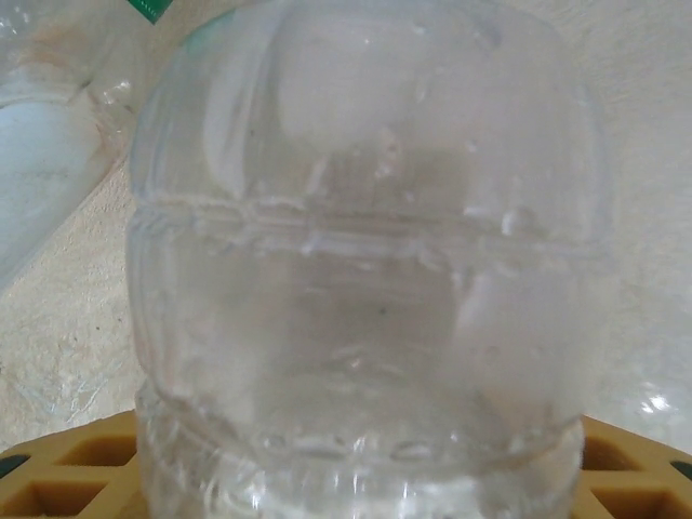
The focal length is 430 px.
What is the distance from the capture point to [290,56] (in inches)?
3.76

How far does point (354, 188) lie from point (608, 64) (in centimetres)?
6.0

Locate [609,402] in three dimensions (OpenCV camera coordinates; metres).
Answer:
(0.061, 0.034, 0.097)

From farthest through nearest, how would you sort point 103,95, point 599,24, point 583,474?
point 103,95 > point 599,24 > point 583,474

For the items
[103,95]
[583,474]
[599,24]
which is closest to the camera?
[583,474]

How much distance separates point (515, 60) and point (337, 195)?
0.047m

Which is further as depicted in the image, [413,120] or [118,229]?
[118,229]

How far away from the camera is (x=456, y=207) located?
0.092 metres

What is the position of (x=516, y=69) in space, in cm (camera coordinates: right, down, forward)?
(3.6, -3.9, 8.8)

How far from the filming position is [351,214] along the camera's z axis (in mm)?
93

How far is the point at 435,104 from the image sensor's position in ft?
0.294

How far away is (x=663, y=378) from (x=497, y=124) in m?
0.068

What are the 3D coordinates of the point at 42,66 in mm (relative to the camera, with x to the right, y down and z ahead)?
(-79, -50, 112)

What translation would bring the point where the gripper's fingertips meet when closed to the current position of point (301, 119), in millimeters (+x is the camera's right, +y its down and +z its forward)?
(-10, -64, 1)

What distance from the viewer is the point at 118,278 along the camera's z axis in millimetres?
115

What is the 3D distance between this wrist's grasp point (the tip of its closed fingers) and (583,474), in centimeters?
4.8

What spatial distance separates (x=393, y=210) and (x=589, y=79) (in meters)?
0.050

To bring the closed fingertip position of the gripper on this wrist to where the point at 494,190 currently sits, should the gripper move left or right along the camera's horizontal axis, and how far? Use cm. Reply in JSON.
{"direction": "right", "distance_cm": 3.1}

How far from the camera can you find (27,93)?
11.3 centimetres

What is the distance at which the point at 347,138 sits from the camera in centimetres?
9.3

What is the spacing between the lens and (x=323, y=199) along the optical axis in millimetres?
94

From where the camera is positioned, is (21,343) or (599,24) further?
(21,343)

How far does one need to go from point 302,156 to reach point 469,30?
4.4 cm

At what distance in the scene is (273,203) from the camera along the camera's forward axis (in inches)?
3.79

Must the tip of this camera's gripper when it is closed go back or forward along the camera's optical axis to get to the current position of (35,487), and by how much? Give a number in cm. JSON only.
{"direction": "back", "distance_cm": 3.8}

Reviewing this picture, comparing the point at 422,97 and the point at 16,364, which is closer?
the point at 422,97
